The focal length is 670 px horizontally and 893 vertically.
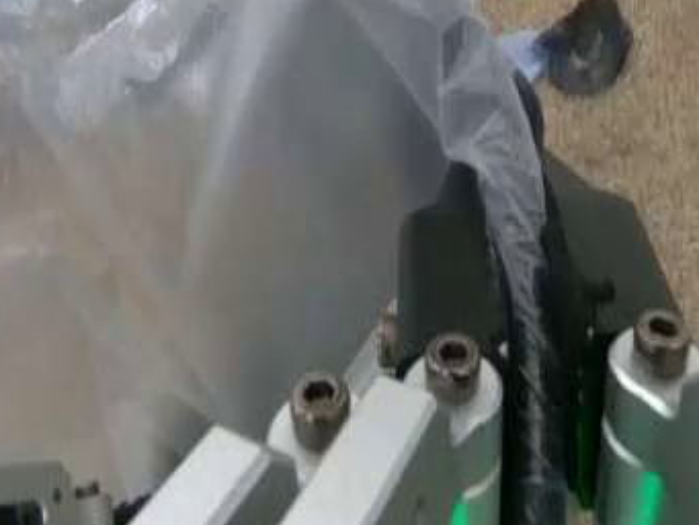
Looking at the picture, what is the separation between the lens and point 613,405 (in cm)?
8.7

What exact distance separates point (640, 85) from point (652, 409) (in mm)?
343

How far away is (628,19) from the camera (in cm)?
40.0

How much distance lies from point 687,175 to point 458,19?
286 millimetres

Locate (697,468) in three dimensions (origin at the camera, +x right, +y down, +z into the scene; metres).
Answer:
(0.043, 0.019, 0.080)

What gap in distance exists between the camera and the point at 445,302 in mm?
98

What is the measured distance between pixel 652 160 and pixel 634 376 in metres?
0.315

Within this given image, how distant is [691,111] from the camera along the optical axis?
1.180 ft

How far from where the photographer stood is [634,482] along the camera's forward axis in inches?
3.48

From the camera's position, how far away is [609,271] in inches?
3.81

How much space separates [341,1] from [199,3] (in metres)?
0.042

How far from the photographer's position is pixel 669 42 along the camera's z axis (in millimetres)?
380

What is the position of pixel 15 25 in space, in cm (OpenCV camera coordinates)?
(-8.3, -4.5, 17.3)

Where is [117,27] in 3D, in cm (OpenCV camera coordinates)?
(-5.6, -4.3, 16.7)

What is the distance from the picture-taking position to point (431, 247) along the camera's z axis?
0.107 meters

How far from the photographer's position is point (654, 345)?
0.084 m
